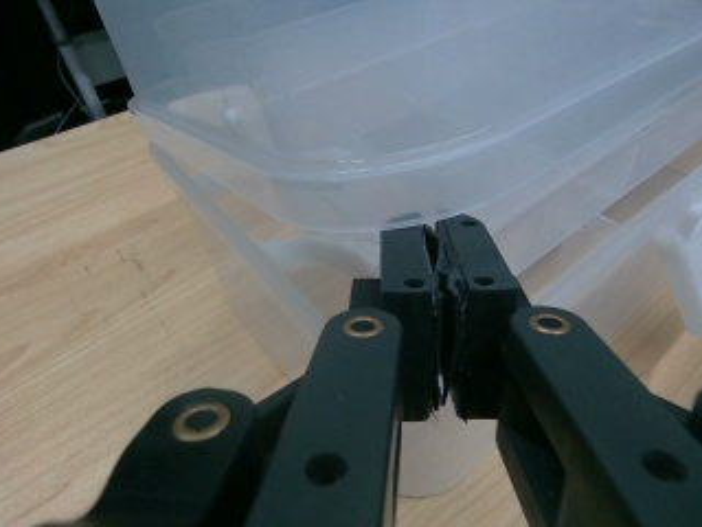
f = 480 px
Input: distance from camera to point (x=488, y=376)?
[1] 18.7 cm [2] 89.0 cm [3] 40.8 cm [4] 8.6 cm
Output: [4]
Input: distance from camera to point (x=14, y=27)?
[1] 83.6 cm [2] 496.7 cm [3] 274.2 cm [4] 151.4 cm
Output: [4]
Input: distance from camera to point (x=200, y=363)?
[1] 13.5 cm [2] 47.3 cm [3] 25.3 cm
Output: [3]
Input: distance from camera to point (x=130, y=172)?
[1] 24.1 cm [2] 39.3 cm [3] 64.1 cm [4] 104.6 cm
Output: [2]
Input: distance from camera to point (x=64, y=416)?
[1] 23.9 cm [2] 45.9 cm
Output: [1]
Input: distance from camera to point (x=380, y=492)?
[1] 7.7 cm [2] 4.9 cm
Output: [2]
